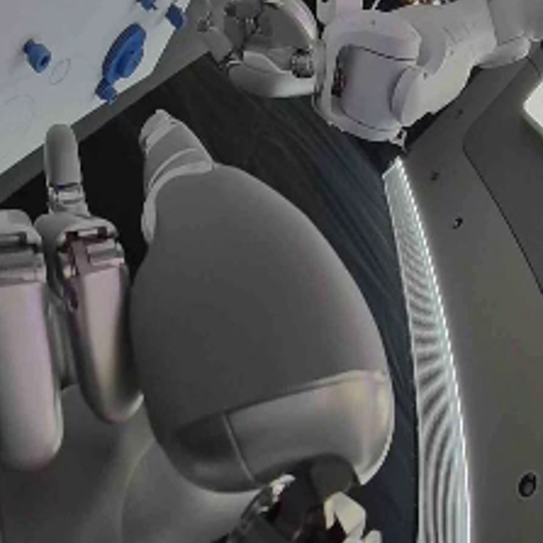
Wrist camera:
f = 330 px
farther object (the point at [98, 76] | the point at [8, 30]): the point at [98, 76]
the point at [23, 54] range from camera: 13.2 centimetres
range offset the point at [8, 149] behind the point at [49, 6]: 7.4 centimetres
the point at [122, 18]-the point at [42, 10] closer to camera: the point at [42, 10]
